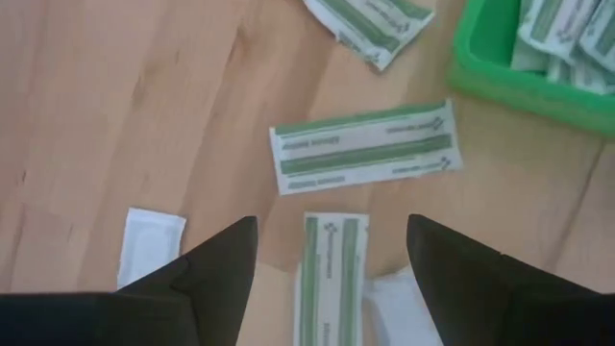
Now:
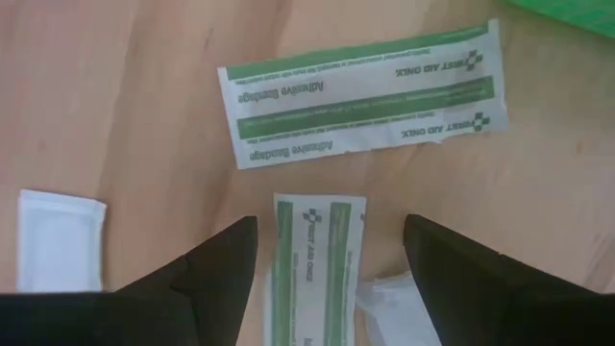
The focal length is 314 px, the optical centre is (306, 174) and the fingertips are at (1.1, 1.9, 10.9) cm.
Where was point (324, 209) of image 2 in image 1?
[339, 223]
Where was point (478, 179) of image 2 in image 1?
[447, 202]
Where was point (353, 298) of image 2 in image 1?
[360, 291]
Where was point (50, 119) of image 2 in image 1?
[154, 160]
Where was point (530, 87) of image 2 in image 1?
[477, 141]
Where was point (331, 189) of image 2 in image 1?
[344, 209]
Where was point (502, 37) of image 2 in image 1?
[454, 109]
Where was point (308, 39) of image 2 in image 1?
[329, 109]
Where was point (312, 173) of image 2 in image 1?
[331, 197]
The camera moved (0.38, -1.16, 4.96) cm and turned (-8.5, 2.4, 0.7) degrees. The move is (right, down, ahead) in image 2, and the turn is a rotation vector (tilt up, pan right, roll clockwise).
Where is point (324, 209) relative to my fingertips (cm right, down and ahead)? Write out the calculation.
In image 1: (339, 223)
Lens distortion: small
Corrected for the turn = (339, 223) rotated by (8.5, -2.4, -0.7) degrees = (326, 176)
Shift in y = 176 - 209 = -33 px
Pixels from centre = 176 - 174 = 2 px
Depth = (focal length × move down - pixels from centre × move ahead) / shift = (314 × (-1.16) - 2 × 4.96) / (-33) = (-364.24 - 9.92) / (-33) = -374.16 / (-33) = 11.3 cm
Right of the camera = (x - centre x) × depth / focal length = (324 - 306) × 11.3 / 314 = 0.6 cm
Down from the camera = (y - centre y) × depth / focal length = (209 - 174) × 11.3 / 314 = 1.3 cm
Offset = (right, down, depth) - fingertips = (0.6, 1.3, 11.3) - (1.1, 1.9, 10.9) = (-0.5, -0.6, 0.4) cm
If I closed now, would that point be between the fingertips? maybe
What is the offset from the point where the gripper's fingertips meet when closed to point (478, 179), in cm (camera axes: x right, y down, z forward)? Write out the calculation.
In image 1: (447, 202)
Lens distortion: small
Corrected for the turn = (447, 202) rotated by (8.5, -2.4, -0.7) degrees = (431, 154)
Shift in x = 431 - 478 = -47 px
Pixels from centre = 431 - 306 = 125 px
Depth = (focal length × move right - pixels from centre × move ahead) / shift = (314 × 0.38 - 125 × 4.96) / (-47) = (119.32 - 620) / (-47) = -500.68 / (-47) = 10.7 cm
Right of the camera = (x - centre x) × depth / focal length = (478 - 306) × 10.7 / 314 = 5.9 cm
Down from the camera = (y - centre y) × depth / focal length = (179 - 174) × 10.7 / 314 = 0.2 cm
Offset = (right, down, depth) - fingertips = (5.9, 0.2, 10.7) - (1.1, 1.9, 10.9) = (4.8, -1.7, -0.2) cm
If I closed now, would that point be between the fingertips? maybe
